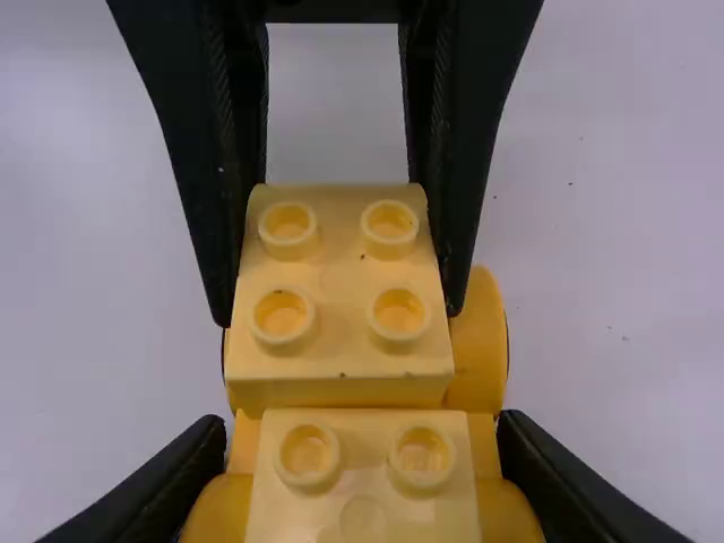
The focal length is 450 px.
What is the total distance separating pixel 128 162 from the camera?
0.165m

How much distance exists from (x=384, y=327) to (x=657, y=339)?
0.320ft

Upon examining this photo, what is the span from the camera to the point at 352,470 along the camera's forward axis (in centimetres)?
6.0

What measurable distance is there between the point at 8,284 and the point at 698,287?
20.6cm

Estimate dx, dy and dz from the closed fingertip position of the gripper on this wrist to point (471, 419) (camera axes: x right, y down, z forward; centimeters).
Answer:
(2.0, -0.8, -1.2)

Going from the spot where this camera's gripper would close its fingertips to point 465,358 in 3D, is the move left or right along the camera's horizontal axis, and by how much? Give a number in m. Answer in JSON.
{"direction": "right", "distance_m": 0.018}

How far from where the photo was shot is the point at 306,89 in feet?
0.625

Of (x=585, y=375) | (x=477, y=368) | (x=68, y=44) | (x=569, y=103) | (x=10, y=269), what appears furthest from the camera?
(x=68, y=44)

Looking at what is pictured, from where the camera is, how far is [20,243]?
0.142 m

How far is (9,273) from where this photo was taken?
0.443 ft

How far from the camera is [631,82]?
0.631 ft

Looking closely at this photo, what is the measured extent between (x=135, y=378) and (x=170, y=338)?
1.3 centimetres

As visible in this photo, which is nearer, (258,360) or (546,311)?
(258,360)

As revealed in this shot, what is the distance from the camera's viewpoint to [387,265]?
7.0 centimetres

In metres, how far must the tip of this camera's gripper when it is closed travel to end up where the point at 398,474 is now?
0.038

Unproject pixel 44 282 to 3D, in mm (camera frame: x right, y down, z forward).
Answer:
(-97, 2, 133)

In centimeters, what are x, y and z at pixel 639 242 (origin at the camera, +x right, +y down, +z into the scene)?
(8.8, -1.1, 14.0)

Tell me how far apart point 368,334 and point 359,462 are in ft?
0.058

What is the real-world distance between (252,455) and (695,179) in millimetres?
173

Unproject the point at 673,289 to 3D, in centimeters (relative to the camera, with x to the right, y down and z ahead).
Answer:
(9.1, 0.4, 12.9)

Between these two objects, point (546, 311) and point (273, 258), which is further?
point (546, 311)

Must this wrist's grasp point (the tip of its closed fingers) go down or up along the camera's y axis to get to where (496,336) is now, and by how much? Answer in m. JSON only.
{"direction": "up", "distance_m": 0.023}

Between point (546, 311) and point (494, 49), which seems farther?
point (546, 311)

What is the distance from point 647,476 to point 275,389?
0.090m

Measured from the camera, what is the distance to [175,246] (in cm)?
14.1

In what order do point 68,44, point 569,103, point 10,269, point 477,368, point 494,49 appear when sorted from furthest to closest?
point 68,44, point 569,103, point 10,269, point 477,368, point 494,49

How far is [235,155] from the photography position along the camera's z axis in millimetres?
70
